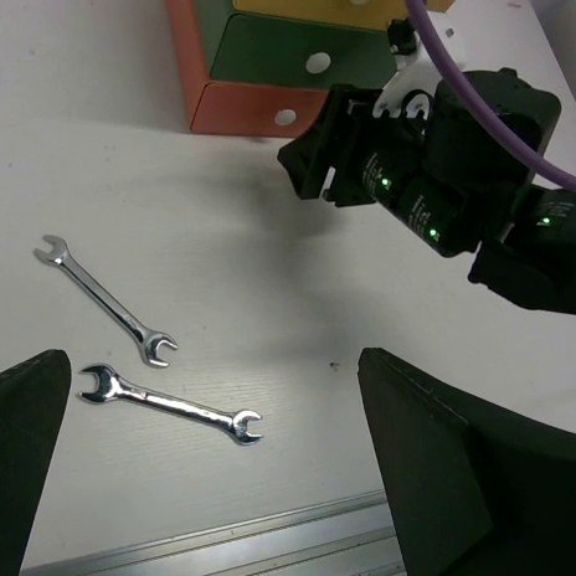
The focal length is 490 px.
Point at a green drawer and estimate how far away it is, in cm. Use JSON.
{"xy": [248, 46], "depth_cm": 40.4}
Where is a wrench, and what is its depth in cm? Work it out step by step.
Location: (147, 338)
Opposite edges: (43, 238), (157, 349)
Size in pixels = sqrt((157 - 43)**2 + (349 - 238)**2) = 159 px
Actual size ~ 13.5 cm
Depth = focal length * actual size / size in pixels = 490 * 13.5 / 159 = 41.6 cm
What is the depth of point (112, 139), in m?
0.466
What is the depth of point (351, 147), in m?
0.395
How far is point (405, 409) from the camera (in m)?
0.111
